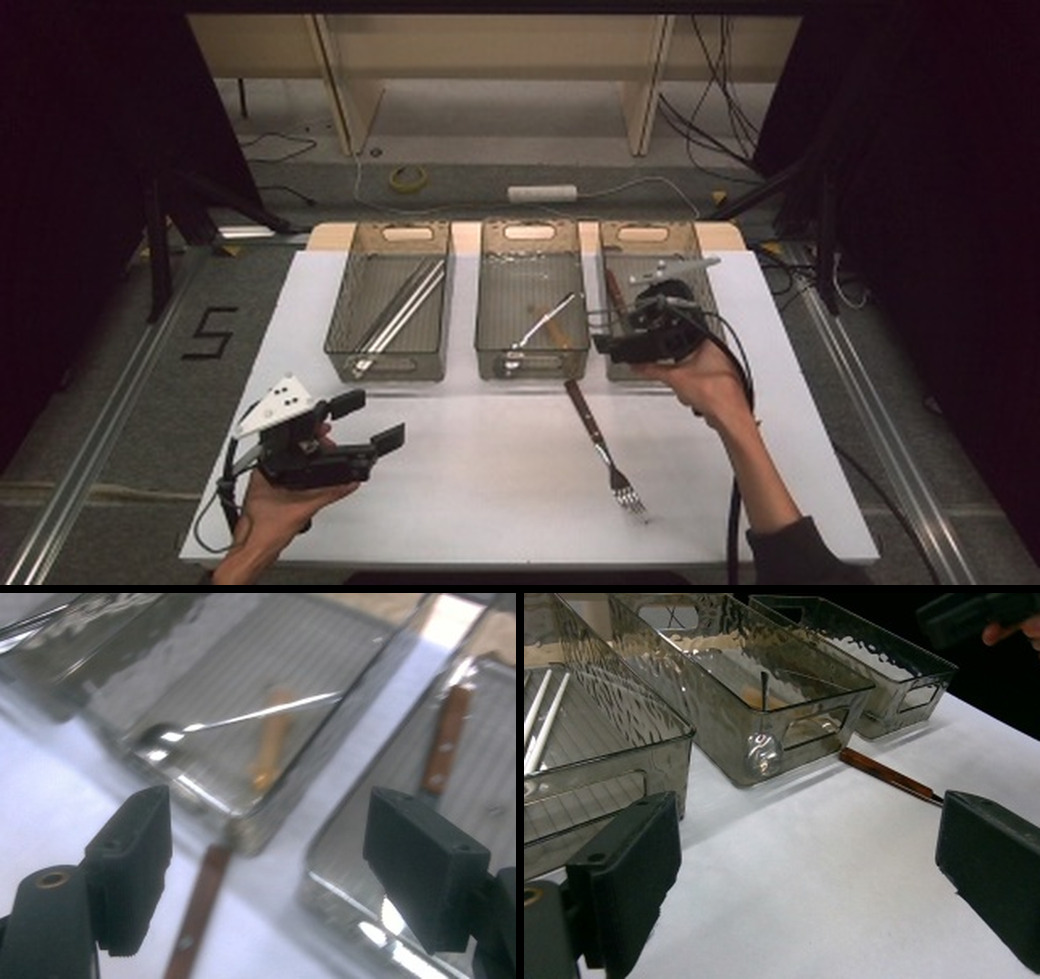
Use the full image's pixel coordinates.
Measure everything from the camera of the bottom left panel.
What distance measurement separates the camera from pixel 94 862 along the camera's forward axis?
2.55 inches

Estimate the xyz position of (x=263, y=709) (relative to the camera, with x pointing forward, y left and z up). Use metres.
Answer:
(0.288, -0.004, 0.063)

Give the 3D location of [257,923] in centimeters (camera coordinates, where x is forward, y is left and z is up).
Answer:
(21.4, 0.1, -8.4)

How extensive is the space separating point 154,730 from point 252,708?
3.21 inches

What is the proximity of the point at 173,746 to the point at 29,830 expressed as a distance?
12.1cm

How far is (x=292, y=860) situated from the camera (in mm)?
231

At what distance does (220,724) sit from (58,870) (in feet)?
0.74

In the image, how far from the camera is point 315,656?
0.32 metres

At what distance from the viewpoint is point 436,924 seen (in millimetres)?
74

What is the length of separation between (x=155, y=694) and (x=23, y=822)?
0.470 ft

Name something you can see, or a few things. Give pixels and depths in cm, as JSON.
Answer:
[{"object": "brown-handled utensil", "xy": [442, 744], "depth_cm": 26.2}]

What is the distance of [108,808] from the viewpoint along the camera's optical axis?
0.823 feet

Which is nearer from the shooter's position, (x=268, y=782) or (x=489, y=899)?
(x=489, y=899)

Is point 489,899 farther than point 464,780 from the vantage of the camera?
No

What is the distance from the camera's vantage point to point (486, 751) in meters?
0.27

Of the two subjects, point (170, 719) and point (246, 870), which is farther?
point (170, 719)

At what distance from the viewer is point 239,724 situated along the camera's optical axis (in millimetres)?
281

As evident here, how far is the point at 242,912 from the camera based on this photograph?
0.711 feet
